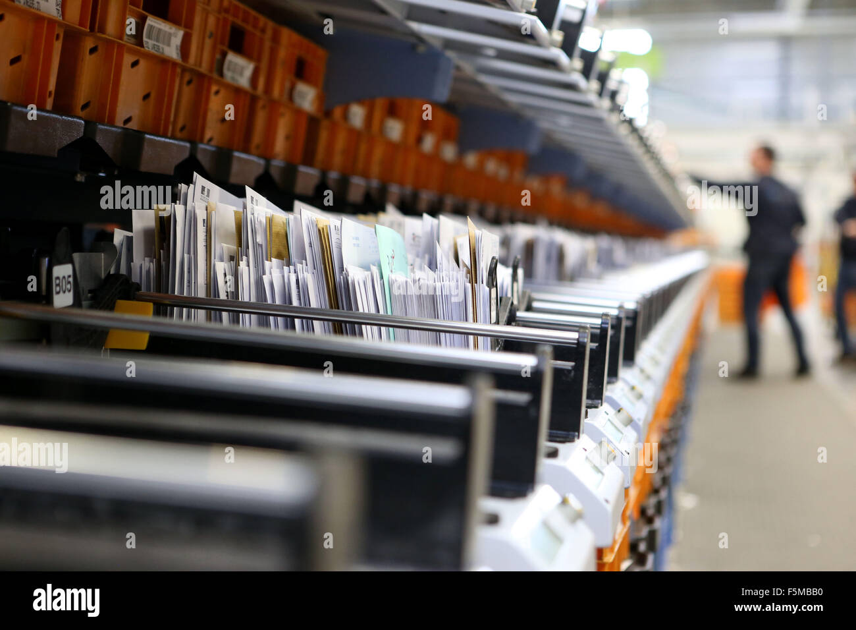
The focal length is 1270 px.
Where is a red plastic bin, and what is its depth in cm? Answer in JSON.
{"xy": [116, 83], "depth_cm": 215.8}
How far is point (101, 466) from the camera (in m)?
1.337
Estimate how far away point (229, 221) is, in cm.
208.2
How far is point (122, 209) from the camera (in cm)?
244.0
